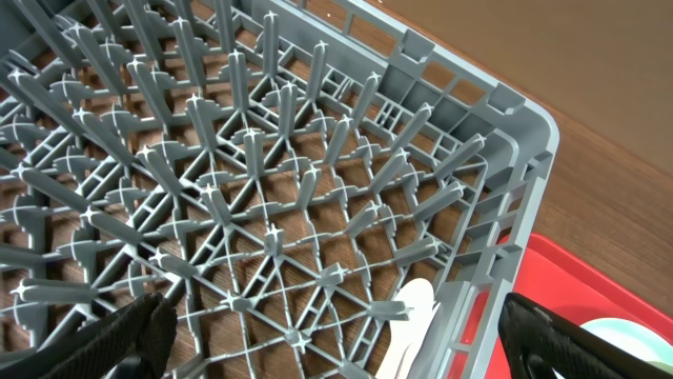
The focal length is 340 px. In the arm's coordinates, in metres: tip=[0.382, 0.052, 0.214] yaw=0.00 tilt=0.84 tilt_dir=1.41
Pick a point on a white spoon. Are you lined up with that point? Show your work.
White spoon: pixel (416, 294)
Going straight down, the gripper lands at: (288, 320)
Error right in the picture: about 0.112 m
Error up in the picture: about 0.023 m
Picture right, in the arm's axes = (cos(yaw), sin(yaw)) = (cos(0.00), sin(0.00)) = (1.000, 0.000)
Picture up, in the arm's axes = (-sin(yaw), cos(yaw)) = (0.000, 1.000)
Move = error right * picture right + error up * picture up = 0.112 * (1.000, 0.000) + 0.023 * (0.000, 1.000) = (0.112, 0.023) m
Target = tip + move = (0.382, 0.052) + (0.112, 0.023) = (0.494, 0.075) m
Length of the move = sqrt(0.112^2 + 0.023^2) = 0.114 m
Lined up (within 0.02 m)? 0.114 >= 0.02, so no
